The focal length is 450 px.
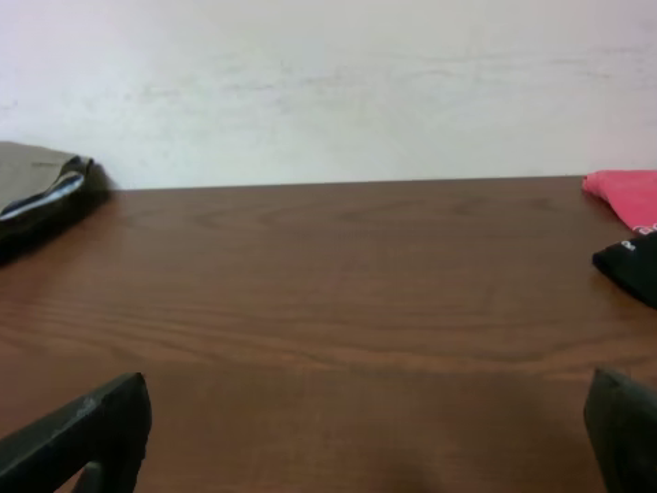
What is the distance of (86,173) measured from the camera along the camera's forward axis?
2.169 feet

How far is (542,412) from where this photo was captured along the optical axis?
27.0 centimetres

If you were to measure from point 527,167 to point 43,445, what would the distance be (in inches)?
22.64

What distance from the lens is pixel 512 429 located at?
265 mm

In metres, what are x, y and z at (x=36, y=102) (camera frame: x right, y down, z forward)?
(-0.410, -0.204, 0.656)

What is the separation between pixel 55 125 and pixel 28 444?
0.723 metres

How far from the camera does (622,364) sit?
0.290 meters

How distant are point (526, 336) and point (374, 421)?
136mm

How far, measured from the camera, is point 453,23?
472 mm

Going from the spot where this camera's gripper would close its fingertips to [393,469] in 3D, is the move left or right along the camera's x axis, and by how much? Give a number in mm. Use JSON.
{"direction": "right", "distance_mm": 31}

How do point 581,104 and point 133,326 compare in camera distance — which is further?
point 581,104

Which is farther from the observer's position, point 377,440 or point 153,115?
point 153,115

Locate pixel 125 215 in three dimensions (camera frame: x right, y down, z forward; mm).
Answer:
(-281, -43, 640)

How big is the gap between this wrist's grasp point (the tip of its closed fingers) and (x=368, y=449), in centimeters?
19.8

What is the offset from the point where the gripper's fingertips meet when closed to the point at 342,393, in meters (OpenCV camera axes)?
(0.003, 0.069, 0.217)

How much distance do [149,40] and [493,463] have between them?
1.928 feet

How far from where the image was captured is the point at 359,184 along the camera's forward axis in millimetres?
613

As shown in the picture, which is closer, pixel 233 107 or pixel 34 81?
pixel 233 107

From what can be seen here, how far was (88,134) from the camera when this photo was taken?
2.183 ft

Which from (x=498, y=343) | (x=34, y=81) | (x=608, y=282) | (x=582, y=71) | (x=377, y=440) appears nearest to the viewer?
(x=377, y=440)

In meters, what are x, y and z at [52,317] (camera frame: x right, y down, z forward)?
(-0.266, 0.068, 0.451)

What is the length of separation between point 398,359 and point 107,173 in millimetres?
565

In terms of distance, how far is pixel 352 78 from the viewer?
529mm

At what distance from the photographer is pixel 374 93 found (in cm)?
53.3

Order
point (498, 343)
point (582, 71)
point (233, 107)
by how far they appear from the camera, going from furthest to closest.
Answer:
1. point (233, 107)
2. point (582, 71)
3. point (498, 343)

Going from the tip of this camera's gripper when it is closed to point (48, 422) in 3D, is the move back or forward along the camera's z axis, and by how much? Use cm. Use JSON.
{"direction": "back", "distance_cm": 1.9}

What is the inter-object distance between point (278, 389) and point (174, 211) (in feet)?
1.240
